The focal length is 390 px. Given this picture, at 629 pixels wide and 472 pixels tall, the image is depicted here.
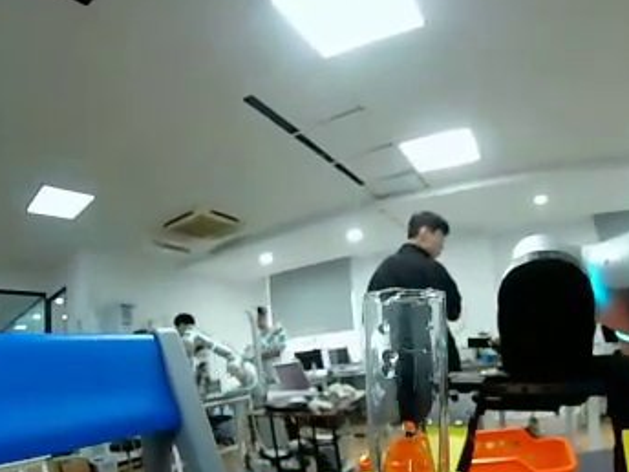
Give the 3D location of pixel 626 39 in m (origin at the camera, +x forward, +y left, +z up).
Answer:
(1.611, -1.723, 1.396)

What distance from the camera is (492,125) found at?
110.21 inches

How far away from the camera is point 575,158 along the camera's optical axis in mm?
3177

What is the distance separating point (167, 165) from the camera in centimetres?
305.9

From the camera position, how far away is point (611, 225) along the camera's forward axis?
4.184 meters

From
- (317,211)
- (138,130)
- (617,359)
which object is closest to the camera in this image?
(617,359)

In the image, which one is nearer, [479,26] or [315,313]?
[479,26]

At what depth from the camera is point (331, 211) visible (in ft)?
14.454

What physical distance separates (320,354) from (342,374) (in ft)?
1.878

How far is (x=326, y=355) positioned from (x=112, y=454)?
137.78 inches

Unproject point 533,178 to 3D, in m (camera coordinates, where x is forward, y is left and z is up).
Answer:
(3.490, -2.143, 0.688)

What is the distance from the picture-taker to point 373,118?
2759mm

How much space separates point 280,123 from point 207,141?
586mm

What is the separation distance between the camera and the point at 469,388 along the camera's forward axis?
0.730 ft

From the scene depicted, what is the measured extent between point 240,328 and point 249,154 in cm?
355.0

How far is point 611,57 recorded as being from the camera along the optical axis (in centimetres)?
180.8

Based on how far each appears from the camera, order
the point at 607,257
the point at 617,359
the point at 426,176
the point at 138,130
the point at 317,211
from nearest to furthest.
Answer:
the point at 617,359 → the point at 607,257 → the point at 138,130 → the point at 426,176 → the point at 317,211

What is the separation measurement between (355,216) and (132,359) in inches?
166.35

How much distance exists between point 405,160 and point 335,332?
3.237 m

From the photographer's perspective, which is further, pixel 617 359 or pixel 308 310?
pixel 308 310

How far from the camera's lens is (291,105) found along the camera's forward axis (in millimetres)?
2558

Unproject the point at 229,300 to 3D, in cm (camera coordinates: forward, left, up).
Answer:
(593.8, 134.4, -95.0)
